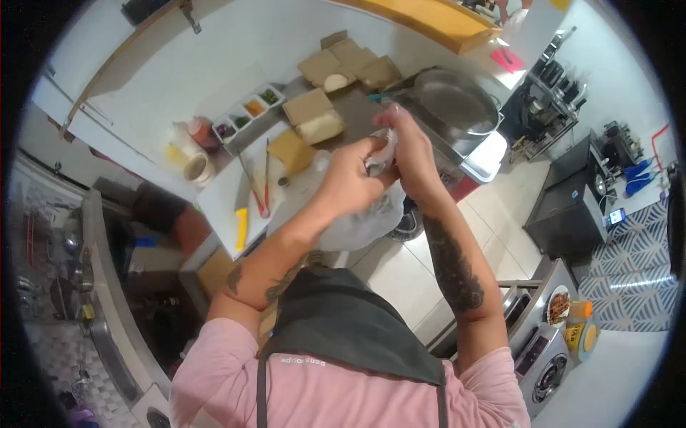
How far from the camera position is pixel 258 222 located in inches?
26.01

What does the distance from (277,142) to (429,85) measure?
1.787ft

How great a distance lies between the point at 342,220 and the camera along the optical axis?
44.1 centimetres

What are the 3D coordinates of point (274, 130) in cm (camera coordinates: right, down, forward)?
(-27.2, -35.3, 74.7)

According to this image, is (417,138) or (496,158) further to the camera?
(496,158)

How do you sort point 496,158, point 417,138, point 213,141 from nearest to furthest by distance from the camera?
point 417,138 < point 496,158 < point 213,141

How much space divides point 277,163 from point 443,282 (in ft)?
2.032

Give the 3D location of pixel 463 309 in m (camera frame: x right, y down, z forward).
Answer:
(0.172, 0.127, 0.278)

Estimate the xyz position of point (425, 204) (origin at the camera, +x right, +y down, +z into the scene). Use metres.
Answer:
(0.102, -0.026, 0.276)

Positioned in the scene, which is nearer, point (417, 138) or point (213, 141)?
point (417, 138)

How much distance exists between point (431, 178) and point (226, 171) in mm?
719

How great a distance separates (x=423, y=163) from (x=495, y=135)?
0.552 meters

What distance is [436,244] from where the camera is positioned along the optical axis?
296mm

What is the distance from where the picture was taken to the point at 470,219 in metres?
1.370

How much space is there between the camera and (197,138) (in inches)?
24.77

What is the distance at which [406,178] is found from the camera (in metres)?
0.266

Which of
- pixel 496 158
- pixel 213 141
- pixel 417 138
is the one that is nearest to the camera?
pixel 417 138

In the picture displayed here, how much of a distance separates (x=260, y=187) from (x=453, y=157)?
619 mm

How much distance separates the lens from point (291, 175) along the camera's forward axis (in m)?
0.690

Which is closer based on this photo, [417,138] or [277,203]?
[417,138]

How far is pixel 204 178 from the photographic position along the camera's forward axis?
0.692 m

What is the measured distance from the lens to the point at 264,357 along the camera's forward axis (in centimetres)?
21.0

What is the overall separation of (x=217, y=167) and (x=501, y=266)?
1994 mm
